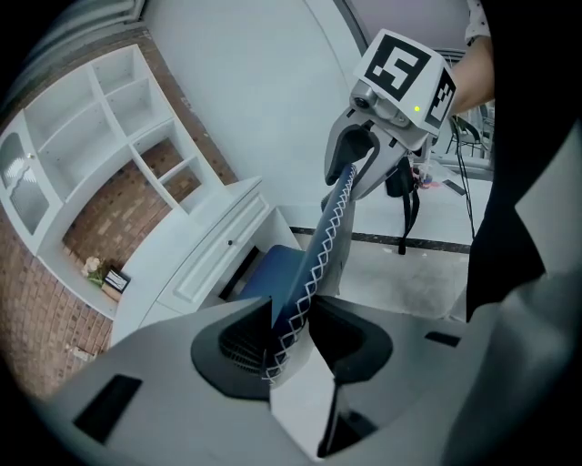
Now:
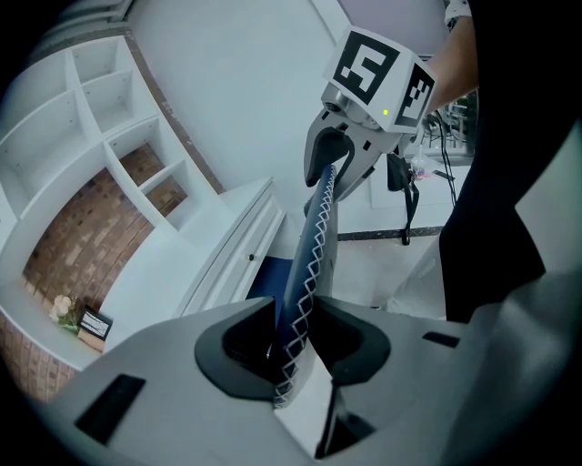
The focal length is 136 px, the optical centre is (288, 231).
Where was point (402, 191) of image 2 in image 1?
[401, 198]
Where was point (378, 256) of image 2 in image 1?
[370, 259]
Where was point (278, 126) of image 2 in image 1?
[279, 125]
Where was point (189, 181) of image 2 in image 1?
[202, 172]
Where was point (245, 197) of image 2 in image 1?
[235, 193]
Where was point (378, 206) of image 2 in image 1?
[375, 210]
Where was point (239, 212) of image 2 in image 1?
[225, 207]
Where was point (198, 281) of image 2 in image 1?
[188, 253]
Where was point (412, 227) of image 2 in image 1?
[410, 236]
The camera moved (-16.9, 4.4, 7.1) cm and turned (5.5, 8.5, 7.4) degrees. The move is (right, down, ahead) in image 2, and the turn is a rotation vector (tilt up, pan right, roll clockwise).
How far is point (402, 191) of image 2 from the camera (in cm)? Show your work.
Same point in image 1: (401, 198)
Lens distortion: too large to triangulate
Depth by eye ≈ 65.1 cm
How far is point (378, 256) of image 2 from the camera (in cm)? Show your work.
Same point in image 1: (370, 259)
Lens distortion: too large to triangulate
Depth by eye ≈ 85.6 cm
